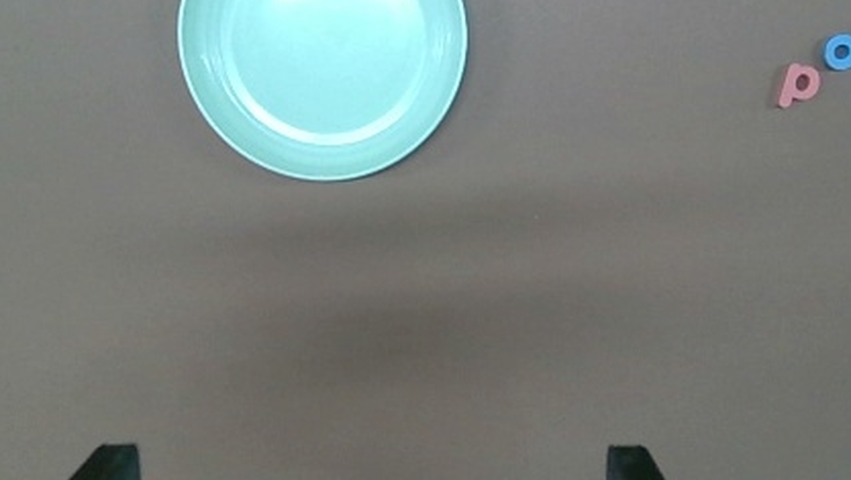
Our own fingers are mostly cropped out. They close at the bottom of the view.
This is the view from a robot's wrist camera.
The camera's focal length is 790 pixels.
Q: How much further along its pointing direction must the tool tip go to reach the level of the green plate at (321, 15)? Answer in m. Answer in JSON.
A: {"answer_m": 0.405}
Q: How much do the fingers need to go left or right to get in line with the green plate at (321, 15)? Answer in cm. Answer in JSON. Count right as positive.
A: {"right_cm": -6.3}
